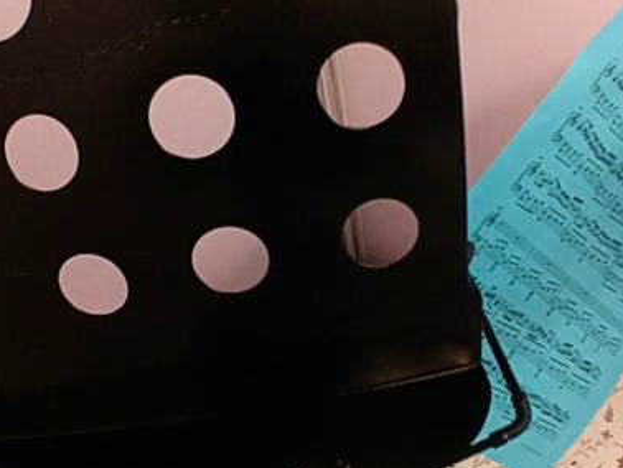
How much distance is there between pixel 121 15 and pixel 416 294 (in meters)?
0.114

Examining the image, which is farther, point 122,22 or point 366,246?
point 366,246

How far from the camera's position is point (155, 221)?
0.492 feet

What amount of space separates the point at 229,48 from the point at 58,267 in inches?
3.21

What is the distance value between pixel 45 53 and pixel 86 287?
7.0 cm

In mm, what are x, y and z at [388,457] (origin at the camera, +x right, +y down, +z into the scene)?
(24, 70, 165)

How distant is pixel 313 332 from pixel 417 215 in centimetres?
4.9

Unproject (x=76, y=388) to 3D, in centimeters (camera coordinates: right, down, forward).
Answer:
(-8.1, 5.3, 17.8)

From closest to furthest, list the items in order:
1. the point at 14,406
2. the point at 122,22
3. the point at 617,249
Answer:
the point at 122,22, the point at 14,406, the point at 617,249

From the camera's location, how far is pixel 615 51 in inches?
11.91

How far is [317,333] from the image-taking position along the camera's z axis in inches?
6.80

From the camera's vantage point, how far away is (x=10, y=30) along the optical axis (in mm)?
120

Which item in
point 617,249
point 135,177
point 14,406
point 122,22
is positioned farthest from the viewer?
point 617,249

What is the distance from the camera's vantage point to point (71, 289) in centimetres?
15.8

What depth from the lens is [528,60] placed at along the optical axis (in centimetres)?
63.4

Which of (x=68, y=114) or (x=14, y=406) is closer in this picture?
(x=68, y=114)

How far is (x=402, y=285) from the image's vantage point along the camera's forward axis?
0.166 m

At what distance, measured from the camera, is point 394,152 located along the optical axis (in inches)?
5.71

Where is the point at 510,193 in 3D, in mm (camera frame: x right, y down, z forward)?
(124, -26, 337)

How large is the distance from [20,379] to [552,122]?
0.307 m

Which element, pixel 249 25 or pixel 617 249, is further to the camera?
pixel 617 249

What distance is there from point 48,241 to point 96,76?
51mm

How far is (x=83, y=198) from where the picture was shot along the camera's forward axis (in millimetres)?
145
